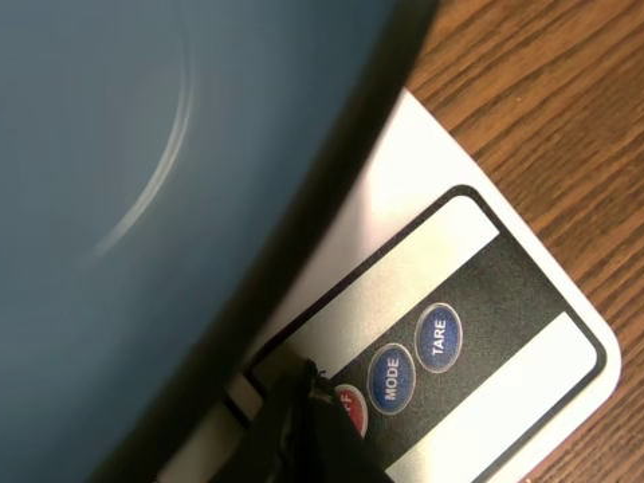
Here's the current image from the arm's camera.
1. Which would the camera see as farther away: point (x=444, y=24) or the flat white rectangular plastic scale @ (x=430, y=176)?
point (x=444, y=24)
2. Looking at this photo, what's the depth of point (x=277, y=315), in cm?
about 9.9 cm
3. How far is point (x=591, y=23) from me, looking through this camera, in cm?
about 13.4 cm
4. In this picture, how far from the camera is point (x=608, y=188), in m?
about 0.126 m
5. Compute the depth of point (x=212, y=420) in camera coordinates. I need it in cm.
about 9.5 cm
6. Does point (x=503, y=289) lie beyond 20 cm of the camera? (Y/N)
N
